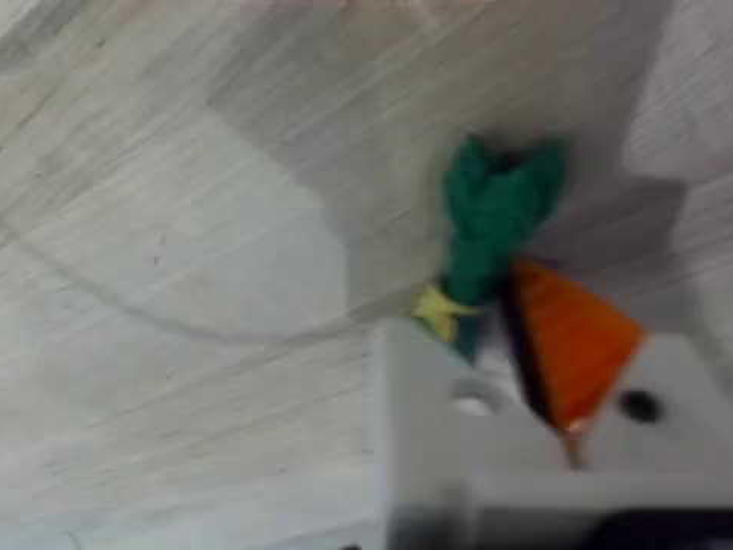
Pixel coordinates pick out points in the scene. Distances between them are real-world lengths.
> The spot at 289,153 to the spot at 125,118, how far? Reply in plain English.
The distance of the spot at 289,153 from the spot at 125,118 is about 0.051 m.
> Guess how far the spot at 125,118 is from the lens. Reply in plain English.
The camera is separated from the spot at 125,118 by 0.170 m.
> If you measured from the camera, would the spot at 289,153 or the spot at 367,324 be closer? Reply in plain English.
From the camera's viewpoint, the closer of the spot at 289,153 and the spot at 367,324 is the spot at 289,153.
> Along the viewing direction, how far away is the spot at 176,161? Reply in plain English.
The distance from the camera to the spot at 176,161 is 0.177 m.
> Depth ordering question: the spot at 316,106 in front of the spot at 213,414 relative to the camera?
Yes
